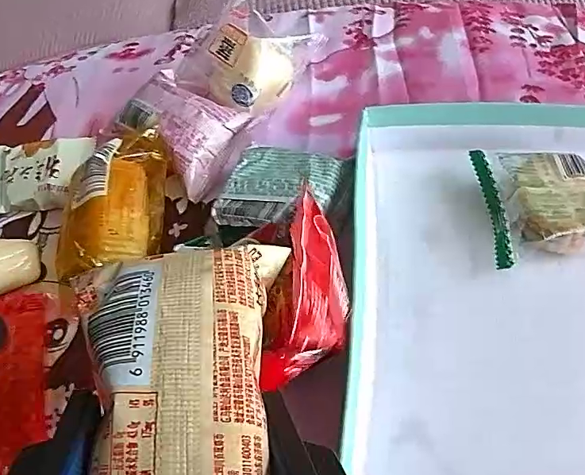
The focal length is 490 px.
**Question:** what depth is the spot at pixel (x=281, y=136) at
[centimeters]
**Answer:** 30 centimeters

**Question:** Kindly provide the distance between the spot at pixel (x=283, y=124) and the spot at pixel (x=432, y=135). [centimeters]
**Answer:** 10 centimeters

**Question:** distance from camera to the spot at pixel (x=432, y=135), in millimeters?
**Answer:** 258 millimeters

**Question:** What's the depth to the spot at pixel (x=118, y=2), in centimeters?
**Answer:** 53 centimeters

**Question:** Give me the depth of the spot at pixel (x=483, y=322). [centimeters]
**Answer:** 20 centimeters

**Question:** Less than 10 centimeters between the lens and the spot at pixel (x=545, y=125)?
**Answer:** no

